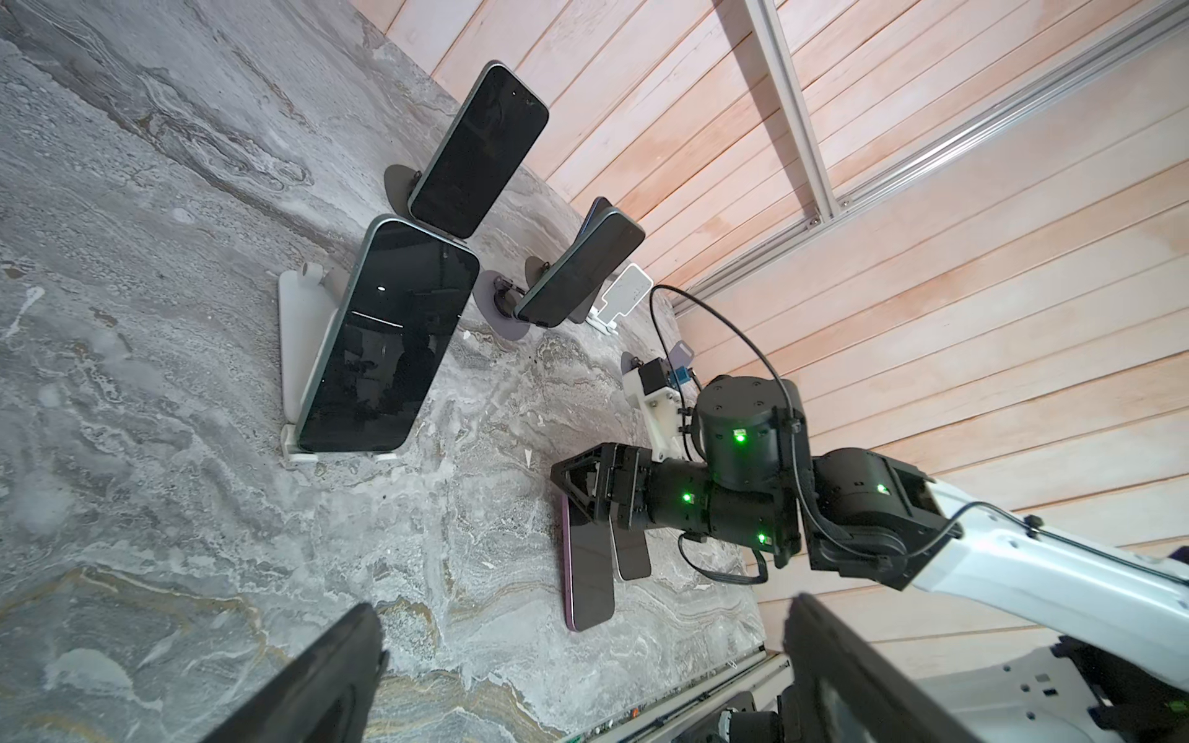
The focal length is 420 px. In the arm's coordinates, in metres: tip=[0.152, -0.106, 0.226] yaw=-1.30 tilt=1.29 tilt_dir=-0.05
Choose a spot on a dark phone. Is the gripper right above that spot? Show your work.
Dark phone: pixel (588, 584)
Where the gripper would land: (246, 694)
Error right in the image ≈ 0.256 m
Error up in the image ≈ 0.096 m
Image right, in the arm's axes = (cos(yaw), sin(yaw)) = (cos(-1.30), sin(-1.30)) = (0.267, -0.964)
Image up, in the arm's axes = (-sin(yaw), cos(yaw)) = (0.964, 0.267)
Move = error right * image right + error up * image up = 0.256 * (0.267, -0.964) + 0.096 * (0.964, 0.267) = (0.161, -0.221) m
Target = tip + move = (0.152, -0.106) + (0.161, -0.221) = (0.313, -0.327) m
Length of the move = sqrt(0.161^2 + (-0.221)^2) = 0.273 m
Lined up (within 0.02 m)? 0.273 >= 0.02, so no
